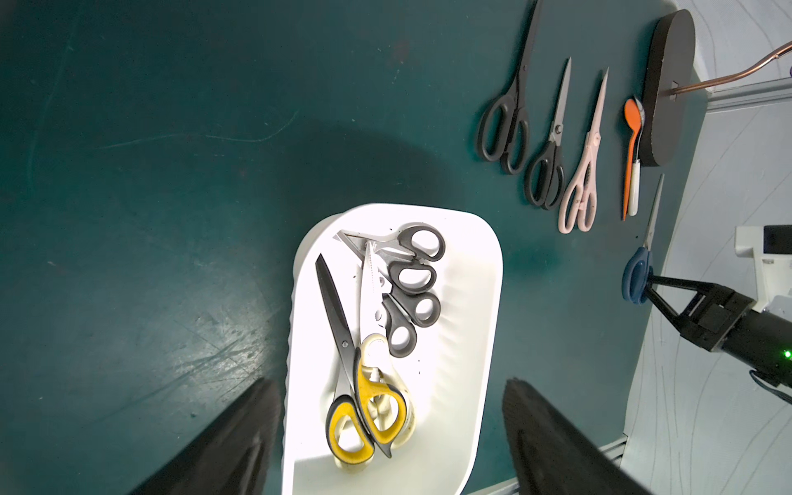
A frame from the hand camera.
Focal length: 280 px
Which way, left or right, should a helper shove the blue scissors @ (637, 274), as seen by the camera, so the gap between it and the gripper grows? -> right
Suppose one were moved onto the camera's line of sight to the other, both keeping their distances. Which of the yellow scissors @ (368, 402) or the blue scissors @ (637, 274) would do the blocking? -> the yellow scissors
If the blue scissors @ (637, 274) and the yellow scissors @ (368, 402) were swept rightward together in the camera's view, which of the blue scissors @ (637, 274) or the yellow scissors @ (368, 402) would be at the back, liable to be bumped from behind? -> the yellow scissors
